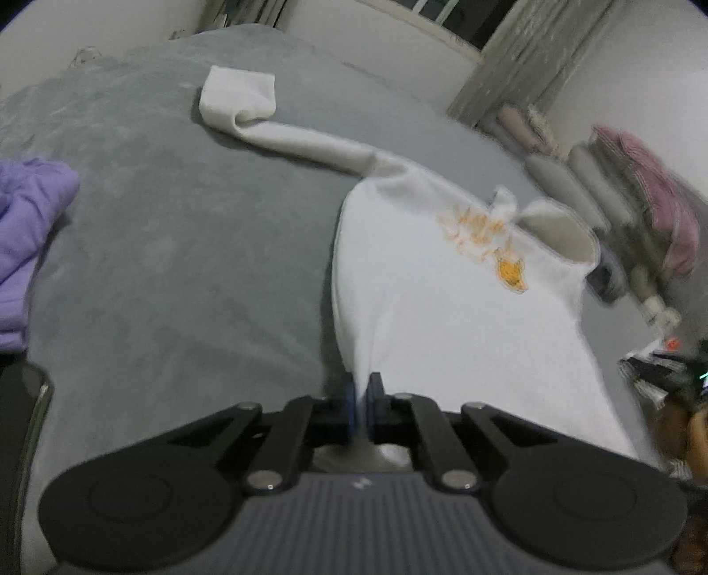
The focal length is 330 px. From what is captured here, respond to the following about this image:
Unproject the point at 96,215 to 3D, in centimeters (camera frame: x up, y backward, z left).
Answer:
(5.6, -15.2, 16.7)

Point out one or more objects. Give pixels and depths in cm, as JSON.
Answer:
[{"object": "grey bed", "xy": [186, 247], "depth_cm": 17.8}]

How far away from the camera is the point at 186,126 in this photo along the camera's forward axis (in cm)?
26.1

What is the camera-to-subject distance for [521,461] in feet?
0.205

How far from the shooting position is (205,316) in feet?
0.518

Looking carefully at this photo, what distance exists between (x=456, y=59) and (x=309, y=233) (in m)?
2.593

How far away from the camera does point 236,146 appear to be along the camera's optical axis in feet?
0.915

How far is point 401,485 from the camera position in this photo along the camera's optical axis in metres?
0.059

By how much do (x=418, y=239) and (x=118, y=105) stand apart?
353mm

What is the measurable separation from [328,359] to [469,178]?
587mm

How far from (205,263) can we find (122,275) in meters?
0.051

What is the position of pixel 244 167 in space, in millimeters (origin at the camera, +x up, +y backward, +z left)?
(122, -263, 104)

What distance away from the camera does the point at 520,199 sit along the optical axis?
791 millimetres

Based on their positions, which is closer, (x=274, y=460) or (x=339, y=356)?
(x=274, y=460)

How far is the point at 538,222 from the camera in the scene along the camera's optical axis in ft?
1.533

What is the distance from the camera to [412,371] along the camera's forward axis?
0.645 ft

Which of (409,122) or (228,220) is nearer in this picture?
(228,220)

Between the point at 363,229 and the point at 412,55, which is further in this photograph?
the point at 412,55
